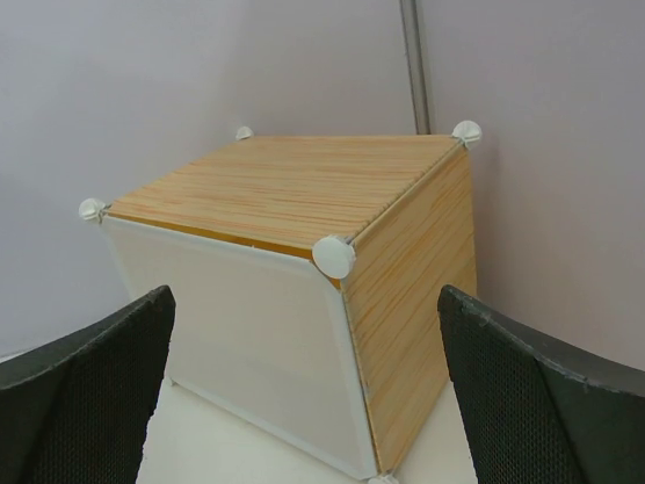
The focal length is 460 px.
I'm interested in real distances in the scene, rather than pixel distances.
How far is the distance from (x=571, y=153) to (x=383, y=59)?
408mm

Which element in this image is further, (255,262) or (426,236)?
(426,236)

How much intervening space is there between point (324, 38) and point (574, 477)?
777 mm

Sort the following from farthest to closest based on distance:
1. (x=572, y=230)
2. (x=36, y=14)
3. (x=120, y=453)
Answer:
(x=36, y=14), (x=572, y=230), (x=120, y=453)

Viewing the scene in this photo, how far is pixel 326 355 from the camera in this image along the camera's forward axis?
1.452ft

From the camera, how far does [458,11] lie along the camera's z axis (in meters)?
0.615

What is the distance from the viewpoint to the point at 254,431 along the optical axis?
634 millimetres

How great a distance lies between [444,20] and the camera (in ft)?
2.163

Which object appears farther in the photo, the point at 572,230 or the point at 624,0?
the point at 572,230

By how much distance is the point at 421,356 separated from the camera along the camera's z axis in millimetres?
540

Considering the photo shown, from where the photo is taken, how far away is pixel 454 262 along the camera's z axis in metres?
0.582

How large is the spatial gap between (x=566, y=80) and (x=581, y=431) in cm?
48.2

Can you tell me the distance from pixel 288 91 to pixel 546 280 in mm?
508

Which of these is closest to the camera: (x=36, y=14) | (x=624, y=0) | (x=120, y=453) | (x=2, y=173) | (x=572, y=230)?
(x=120, y=453)

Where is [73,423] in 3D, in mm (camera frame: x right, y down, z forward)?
(-48, 35, 86)

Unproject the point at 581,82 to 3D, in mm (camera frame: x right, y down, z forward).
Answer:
(254, -156, 444)

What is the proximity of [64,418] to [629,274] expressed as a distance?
0.497 metres

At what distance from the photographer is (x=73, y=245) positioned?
2.842 ft

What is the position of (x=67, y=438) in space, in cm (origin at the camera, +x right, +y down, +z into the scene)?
(-4.8, 3.7, 8.4)

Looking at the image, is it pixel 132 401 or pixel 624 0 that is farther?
pixel 624 0

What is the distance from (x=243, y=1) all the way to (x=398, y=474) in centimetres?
71.5

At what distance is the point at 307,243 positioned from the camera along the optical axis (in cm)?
39.5

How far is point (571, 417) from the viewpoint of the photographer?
7.5 centimetres
